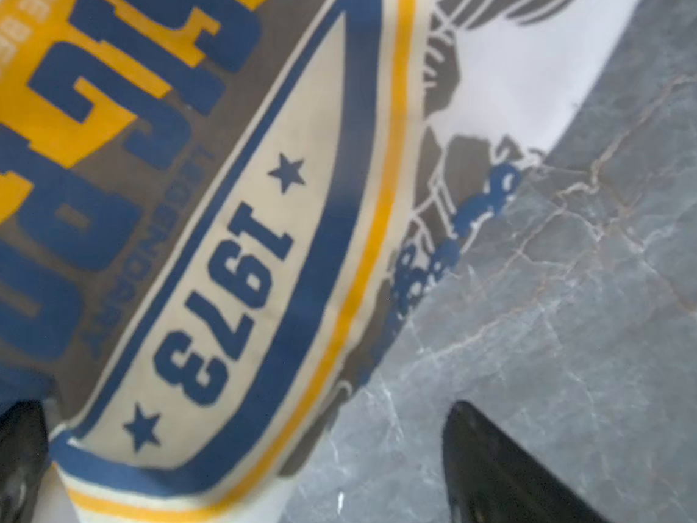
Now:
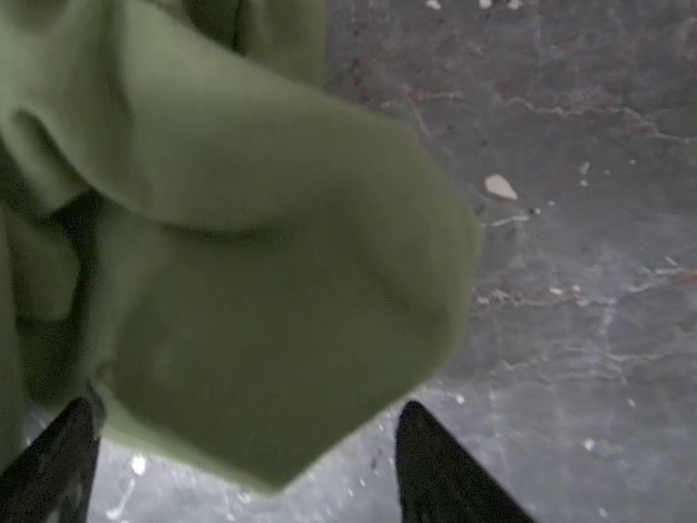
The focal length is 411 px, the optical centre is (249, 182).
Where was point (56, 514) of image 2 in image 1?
on the gripper
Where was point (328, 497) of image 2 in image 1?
out of view
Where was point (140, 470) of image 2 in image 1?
out of view
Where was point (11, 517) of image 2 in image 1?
on the gripper
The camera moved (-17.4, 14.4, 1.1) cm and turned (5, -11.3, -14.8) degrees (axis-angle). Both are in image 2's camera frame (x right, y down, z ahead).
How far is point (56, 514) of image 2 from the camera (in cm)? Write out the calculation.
Same point in image 1: it moves with the camera, so can't triangulate
Depth by eye ≈ 6.9 cm
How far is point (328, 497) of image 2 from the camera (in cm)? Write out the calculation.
Same point in image 1: out of view, so can't triangulate
Depth by eye ≈ 12.3 cm
